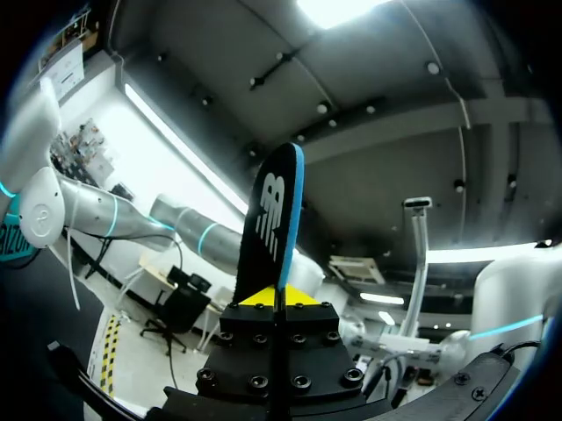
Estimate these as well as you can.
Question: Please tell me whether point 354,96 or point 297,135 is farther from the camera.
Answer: point 297,135

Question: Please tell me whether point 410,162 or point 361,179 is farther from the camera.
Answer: point 361,179

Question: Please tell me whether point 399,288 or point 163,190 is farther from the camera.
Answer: point 399,288

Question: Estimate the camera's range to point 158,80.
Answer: 7 ft

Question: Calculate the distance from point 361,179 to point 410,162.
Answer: 3 ft

